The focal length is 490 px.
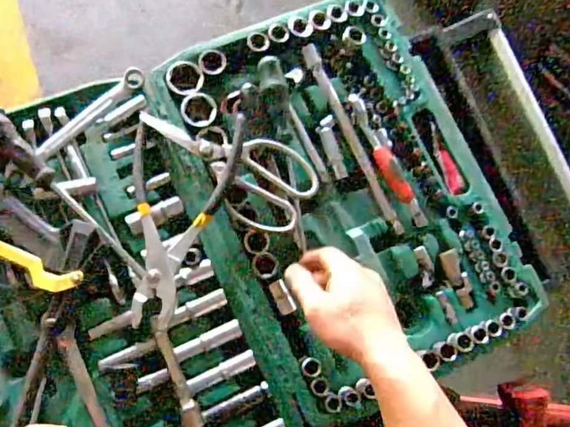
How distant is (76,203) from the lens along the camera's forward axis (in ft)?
1.624

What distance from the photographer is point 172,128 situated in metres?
0.548

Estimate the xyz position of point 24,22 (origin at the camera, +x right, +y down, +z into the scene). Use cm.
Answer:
(-75.0, -53.5, 140.6)

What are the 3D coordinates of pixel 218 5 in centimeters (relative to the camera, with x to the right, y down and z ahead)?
(-21.8, -62.3, 160.9)

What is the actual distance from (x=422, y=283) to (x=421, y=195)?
0.335 ft

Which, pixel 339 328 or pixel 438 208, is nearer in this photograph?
pixel 339 328

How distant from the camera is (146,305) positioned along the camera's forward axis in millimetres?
483

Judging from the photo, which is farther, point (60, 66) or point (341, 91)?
point (60, 66)

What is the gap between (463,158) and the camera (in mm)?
626

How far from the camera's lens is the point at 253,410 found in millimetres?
499

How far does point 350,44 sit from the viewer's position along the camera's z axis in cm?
63.8

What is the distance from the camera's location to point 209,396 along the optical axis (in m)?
0.490

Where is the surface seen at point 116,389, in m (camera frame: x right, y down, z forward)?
(-0.175, 0.183, 0.471)

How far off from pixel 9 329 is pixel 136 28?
1.264 m

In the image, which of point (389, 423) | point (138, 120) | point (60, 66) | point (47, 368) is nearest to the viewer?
point (389, 423)

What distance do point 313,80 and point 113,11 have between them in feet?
3.689

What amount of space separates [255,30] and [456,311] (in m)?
0.399

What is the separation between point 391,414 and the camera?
39.9 cm

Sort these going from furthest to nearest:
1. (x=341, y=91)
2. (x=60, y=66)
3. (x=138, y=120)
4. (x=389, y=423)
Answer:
(x=60, y=66) > (x=341, y=91) > (x=138, y=120) > (x=389, y=423)

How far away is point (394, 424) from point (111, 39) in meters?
1.406

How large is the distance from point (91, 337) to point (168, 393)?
0.099m

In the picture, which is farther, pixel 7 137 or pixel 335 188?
pixel 335 188

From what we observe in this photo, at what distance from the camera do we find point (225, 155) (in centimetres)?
53.7
